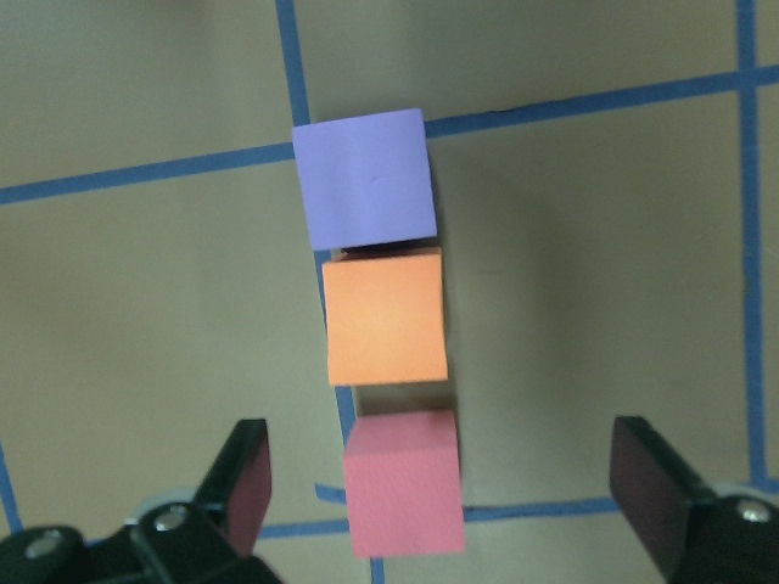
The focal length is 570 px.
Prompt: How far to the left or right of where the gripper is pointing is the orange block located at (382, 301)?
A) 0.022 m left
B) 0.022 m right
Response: A) 0.022 m left

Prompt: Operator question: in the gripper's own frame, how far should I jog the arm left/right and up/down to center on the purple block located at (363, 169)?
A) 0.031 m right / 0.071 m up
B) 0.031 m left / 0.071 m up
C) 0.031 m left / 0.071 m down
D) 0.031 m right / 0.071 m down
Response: B) 0.031 m left / 0.071 m up

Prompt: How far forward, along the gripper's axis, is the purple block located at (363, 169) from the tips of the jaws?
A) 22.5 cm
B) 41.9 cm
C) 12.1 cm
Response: C) 12.1 cm

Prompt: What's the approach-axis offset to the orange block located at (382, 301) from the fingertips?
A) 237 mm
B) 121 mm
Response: B) 121 mm

